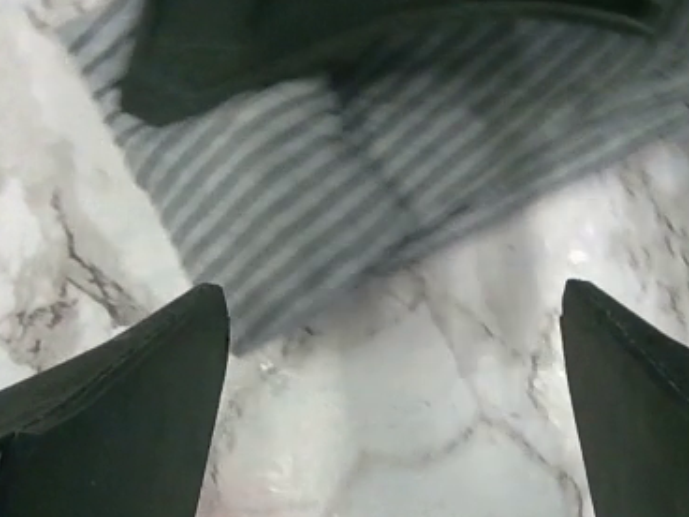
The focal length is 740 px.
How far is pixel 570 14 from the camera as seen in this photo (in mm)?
131

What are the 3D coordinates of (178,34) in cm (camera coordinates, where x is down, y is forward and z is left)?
(-4.8, 15.8, 3.5)

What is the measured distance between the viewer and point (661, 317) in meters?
0.206

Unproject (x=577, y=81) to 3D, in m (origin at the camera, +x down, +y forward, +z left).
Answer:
(-0.042, 0.169, -0.056)

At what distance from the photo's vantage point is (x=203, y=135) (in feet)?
0.560

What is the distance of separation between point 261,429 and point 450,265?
2.91 inches

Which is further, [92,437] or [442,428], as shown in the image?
[442,428]

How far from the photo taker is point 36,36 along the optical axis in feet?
0.683

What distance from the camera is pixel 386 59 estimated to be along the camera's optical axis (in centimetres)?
17.6

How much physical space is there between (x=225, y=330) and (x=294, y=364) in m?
0.068

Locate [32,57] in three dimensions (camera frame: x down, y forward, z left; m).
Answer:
(-0.056, 0.209, 0.086)

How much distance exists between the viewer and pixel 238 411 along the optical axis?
0.732ft

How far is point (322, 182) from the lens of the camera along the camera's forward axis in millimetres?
166

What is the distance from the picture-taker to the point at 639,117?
0.170 metres

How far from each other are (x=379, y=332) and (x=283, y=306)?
48mm

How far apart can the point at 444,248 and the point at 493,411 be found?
1.99 inches

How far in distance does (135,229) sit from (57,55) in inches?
2.08

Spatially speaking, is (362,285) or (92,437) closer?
(92,437)

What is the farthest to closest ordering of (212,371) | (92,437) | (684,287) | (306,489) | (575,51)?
(306,489)
(684,287)
(575,51)
(212,371)
(92,437)

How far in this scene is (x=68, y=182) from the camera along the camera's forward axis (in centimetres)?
21.5

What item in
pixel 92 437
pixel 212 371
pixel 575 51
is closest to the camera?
pixel 92 437

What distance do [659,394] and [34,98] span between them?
187 millimetres

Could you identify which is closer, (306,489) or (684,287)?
(684,287)
